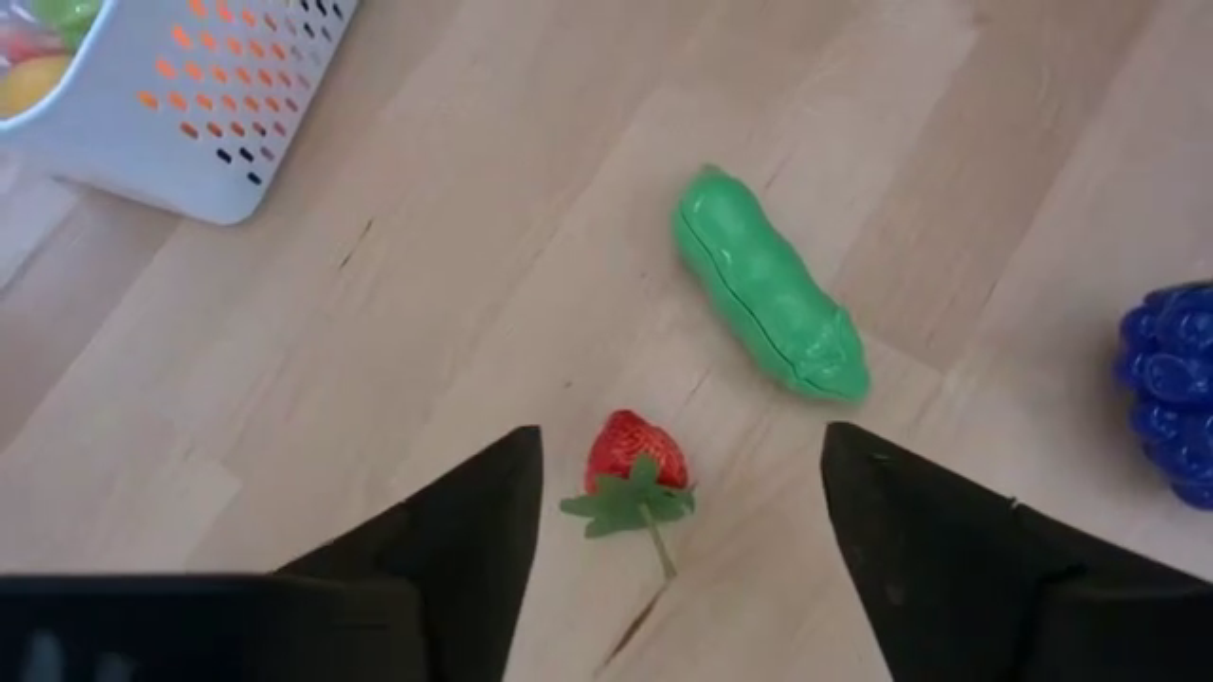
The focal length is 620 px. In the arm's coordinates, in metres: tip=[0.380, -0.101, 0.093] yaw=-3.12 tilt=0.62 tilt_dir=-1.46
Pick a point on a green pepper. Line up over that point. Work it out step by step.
Green pepper: at (789, 323)
Spot straight below the gripper: (664, 477)
Error right in the image ≈ 0.038 m
Error up in the image ≈ 0.045 m
Image right, in the arm's axes = (cos(yaw), sin(yaw)) = (cos(-3.12), sin(-3.12)) = (-1.000, -0.022)
Image up, in the arm's axes = (-sin(yaw), cos(yaw)) = (0.022, -1.000)
Move = error right × image right + error up × image up = 0.038 × (-1.000, -0.022) + 0.045 × (0.022, -1.000) = (-0.037, -0.046) m
New position = tip + move = (0.380, -0.101) + (-0.037, -0.046) = (0.343, -0.147) m
Length of the move = √((-0.037)² + (-0.046)²) = 0.059 m
Already lined up (within 0.02 m)? 0.059 ≥ 0.02, so no
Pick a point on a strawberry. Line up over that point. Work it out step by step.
Strawberry: at (637, 495)
Spot straight below the gripper: (664, 477)
Error right in the image ≈ -0.007 m
Error up in the image ≈ -0.005 m
Image right, in the arm's axes = (cos(yaw), sin(yaw)) = (cos(-3.12), sin(-3.12)) = (-1.000, -0.022)
Image up, in the arm's axes = (-sin(yaw), cos(yaw)) = (0.022, -1.000)
Move = error right × image right + error up × image up = -0.007 × (-1.000, -0.022) + (-0.005) × (0.022, -1.000) = (0.007, 0.005) m
New position = tip + move = (0.380, -0.101) + (0.007, 0.005) = (0.387, -0.096) m
Length of the move = √(0.007² + 0.005²) = 0.009 m
Already lined up (within 0.02 m)? 0.009 < 0.02, so yes
